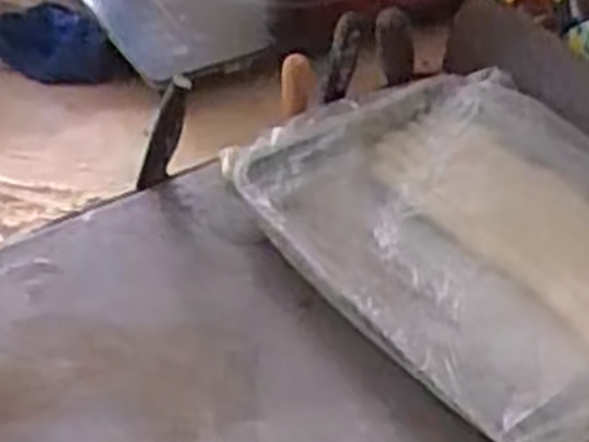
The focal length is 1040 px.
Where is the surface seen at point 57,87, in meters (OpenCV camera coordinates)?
(-0.241, -0.136, 1.078)

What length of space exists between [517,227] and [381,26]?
0.255 metres

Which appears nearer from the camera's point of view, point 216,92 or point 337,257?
point 337,257

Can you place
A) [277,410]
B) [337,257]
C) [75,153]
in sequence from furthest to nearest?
[75,153], [337,257], [277,410]

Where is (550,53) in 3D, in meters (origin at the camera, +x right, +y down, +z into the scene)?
(0.258, -0.168, 1.032)

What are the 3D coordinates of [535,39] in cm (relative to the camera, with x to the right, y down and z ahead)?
(24.6, -18.5, 104.9)

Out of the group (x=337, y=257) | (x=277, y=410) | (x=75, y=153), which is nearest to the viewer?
(x=277, y=410)

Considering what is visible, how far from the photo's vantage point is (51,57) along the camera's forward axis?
1121mm

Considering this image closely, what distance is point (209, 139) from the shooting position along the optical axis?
1.006 m

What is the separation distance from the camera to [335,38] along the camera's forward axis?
1.022m

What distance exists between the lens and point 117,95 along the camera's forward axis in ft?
3.452

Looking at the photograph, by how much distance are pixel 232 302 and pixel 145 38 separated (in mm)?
359

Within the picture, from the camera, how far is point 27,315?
0.843 m

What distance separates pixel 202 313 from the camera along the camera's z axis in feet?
2.772

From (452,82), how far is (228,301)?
1.097 feet

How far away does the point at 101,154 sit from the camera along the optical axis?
1002 millimetres

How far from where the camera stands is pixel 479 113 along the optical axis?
0.977m

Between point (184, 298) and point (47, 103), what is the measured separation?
0.315 metres

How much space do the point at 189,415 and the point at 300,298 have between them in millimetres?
141

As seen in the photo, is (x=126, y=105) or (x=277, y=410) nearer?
(x=277, y=410)

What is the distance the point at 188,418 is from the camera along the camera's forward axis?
77.0cm

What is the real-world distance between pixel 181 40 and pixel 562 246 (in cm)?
43.8
